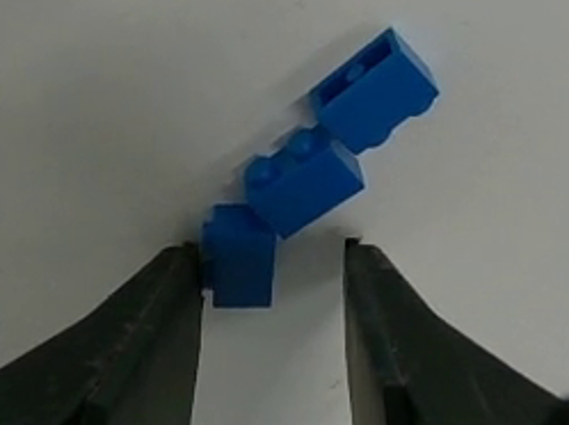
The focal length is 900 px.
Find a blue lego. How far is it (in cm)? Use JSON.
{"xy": [241, 245], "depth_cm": 14.2}
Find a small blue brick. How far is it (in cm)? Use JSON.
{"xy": [382, 85], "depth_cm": 12.8}
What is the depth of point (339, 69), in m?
0.132
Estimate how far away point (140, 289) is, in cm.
12.0
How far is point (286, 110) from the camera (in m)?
0.136
